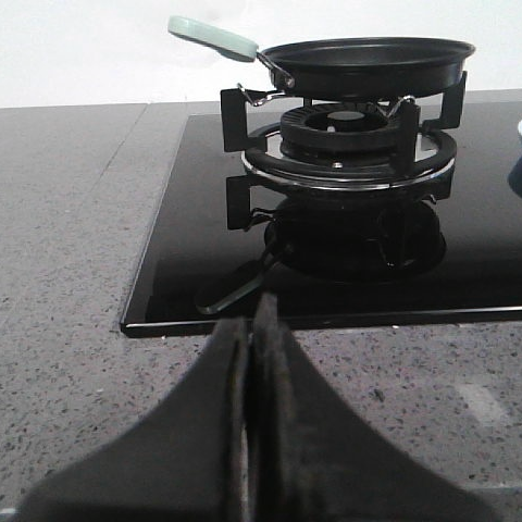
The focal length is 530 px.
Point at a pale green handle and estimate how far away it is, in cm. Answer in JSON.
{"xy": [213, 36], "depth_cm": 35.8}
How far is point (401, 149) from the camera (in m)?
0.390
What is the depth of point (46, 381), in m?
0.220
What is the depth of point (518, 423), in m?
0.193
